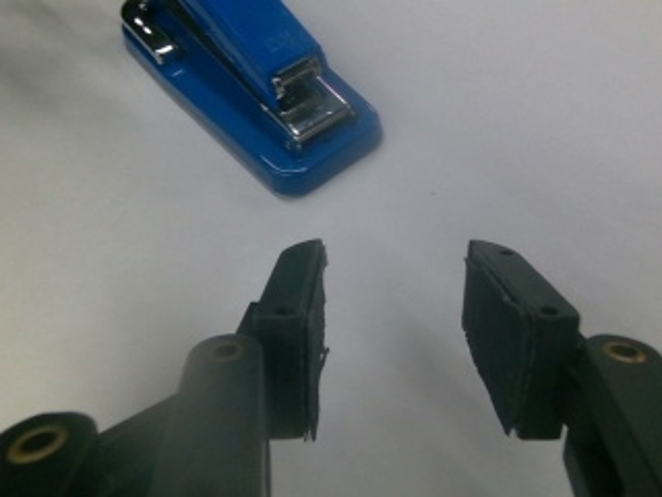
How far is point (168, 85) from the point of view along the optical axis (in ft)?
0.62

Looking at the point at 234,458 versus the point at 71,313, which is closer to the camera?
the point at 234,458

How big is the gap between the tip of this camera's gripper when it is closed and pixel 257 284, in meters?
0.05

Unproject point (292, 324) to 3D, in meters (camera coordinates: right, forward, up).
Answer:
(-0.006, 0.071, -0.012)

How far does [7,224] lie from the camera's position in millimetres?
167

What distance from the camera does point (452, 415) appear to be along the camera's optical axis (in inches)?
4.86

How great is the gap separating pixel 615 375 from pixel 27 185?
197 mm

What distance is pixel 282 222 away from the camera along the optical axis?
159 millimetres

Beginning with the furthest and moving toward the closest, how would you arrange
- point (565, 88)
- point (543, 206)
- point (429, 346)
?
1. point (565, 88)
2. point (543, 206)
3. point (429, 346)

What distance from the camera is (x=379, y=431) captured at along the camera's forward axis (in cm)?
12.3

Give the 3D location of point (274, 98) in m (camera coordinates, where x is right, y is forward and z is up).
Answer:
(-0.019, 0.152, 0.051)

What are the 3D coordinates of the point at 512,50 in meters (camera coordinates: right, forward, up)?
(0.081, 0.196, 0.088)

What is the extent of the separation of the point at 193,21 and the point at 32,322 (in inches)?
4.81

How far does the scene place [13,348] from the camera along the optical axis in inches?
5.64

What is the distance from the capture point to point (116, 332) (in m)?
0.14

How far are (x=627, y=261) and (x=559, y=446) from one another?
0.07 m

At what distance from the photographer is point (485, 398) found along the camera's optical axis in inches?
4.91

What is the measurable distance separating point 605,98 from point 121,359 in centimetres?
20.4

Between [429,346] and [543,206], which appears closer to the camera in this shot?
[429,346]

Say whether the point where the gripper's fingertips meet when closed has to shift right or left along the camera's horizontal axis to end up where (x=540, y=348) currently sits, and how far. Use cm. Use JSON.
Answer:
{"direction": "right", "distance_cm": 1.8}

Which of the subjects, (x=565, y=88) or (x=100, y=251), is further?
(x=565, y=88)

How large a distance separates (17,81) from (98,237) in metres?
0.10

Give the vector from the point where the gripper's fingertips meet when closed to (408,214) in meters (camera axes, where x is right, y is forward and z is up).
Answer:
(0.013, 0.046, 0.018)

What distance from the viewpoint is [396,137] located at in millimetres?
175

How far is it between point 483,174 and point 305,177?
0.07m

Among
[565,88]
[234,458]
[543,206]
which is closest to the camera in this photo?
[234,458]

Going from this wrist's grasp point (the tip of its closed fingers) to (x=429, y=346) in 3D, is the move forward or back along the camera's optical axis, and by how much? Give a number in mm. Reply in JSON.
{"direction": "forward", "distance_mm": 22}
